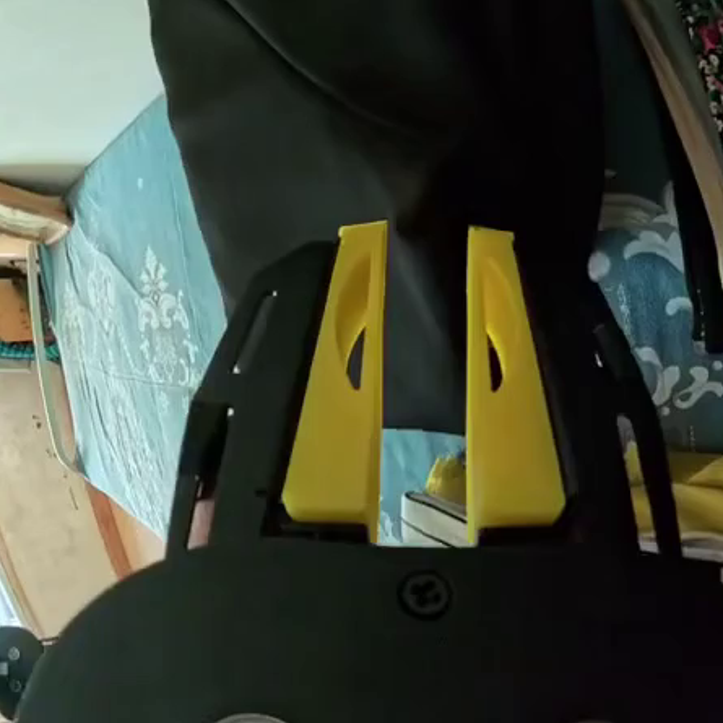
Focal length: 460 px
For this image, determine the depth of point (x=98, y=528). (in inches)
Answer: 118.6 in.
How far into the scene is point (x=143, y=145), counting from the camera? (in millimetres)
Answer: 689 mm.
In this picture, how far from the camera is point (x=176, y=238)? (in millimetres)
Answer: 645 mm.
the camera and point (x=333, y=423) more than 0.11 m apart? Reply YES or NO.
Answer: NO.
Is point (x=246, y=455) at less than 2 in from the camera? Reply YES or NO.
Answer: NO.
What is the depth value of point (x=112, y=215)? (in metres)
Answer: 0.829 m.
